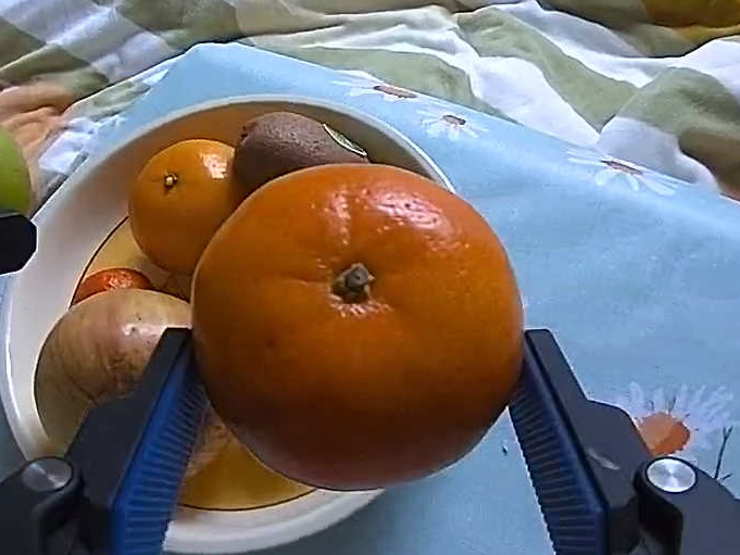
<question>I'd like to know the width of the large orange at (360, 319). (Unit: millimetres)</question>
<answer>Around 53 mm across.</answer>
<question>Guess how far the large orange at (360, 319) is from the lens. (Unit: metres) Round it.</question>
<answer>Looks like 0.09 m.</answer>
